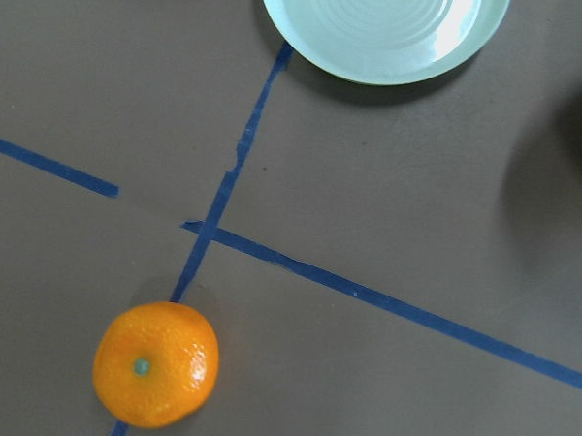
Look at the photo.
### How far is the spot at x=419, y=225 from where the picture was taken? Report lengths in millimeters. Just the number.
315

### Range to the spot at x=496, y=135? Report lengths in millimeters. Just the number.
321

### Can you tell how far the spot at x=298, y=293 is from the camera? Report lengths in millimeters. Just the number.
312

### What's the range from the camera to the spot at x=7, y=350? Report lengths in millimeters. Just the number.
317

